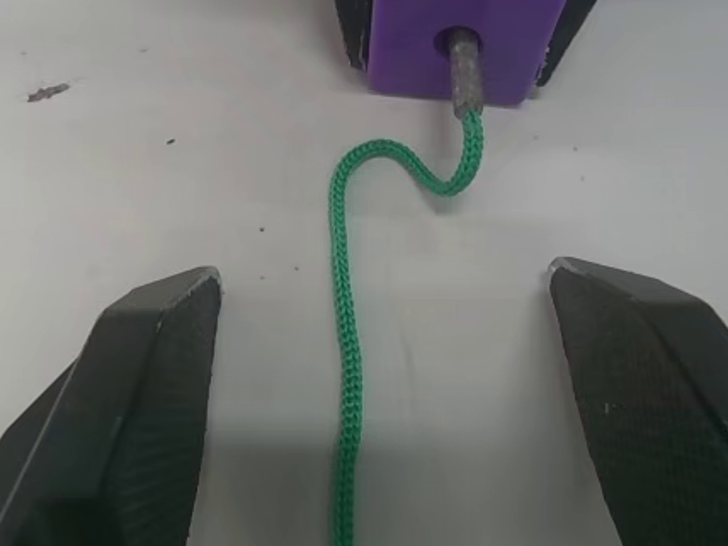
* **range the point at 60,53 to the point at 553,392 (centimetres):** 10.4
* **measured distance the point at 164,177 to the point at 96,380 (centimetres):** 5.2
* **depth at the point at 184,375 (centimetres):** 7.5
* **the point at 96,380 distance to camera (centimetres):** 6.5
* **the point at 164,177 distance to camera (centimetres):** 10.9
